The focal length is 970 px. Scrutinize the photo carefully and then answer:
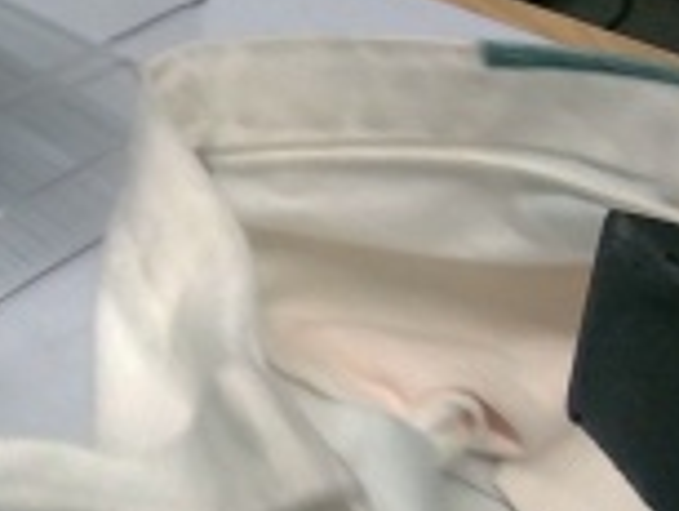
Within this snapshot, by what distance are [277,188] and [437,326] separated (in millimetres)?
60

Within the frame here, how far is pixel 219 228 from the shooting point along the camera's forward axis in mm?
191

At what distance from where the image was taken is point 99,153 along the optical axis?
0.375m

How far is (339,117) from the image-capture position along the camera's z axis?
0.233 m

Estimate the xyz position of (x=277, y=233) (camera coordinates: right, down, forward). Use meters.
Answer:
(-0.017, -0.006, 0.250)

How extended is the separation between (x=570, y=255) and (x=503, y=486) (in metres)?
0.065

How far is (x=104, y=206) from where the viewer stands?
34.8 cm

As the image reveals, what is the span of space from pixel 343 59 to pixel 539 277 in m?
0.074

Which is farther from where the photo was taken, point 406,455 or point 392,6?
point 392,6

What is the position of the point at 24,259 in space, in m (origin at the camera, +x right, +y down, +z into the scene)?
(-0.109, 0.002, 0.323)

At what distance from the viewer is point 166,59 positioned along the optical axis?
0.735 ft

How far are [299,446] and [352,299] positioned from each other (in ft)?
0.426

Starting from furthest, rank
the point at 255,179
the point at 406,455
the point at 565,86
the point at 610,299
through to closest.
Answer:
the point at 255,179 > the point at 565,86 > the point at 406,455 > the point at 610,299

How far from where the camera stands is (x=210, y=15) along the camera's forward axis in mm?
474

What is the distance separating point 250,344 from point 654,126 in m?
0.094

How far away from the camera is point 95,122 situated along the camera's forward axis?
0.391 meters

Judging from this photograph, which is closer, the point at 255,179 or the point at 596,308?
the point at 596,308

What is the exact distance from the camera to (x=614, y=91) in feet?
0.677

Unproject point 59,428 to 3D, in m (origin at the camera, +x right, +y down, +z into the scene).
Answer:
(-0.081, 0.051, 0.274)

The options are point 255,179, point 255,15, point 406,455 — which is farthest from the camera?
point 255,15

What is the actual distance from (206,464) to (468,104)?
0.363 ft

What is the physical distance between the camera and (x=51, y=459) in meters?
0.161

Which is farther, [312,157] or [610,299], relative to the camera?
[312,157]
